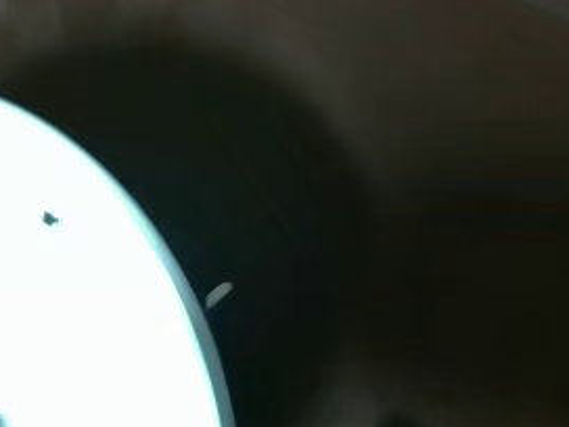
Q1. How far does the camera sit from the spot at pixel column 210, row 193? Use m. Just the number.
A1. 0.135

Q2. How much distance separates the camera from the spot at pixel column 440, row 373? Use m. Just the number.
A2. 0.127

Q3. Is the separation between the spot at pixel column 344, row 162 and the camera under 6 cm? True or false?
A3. False.

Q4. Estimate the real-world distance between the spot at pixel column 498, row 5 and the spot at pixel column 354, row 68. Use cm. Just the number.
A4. 2.8

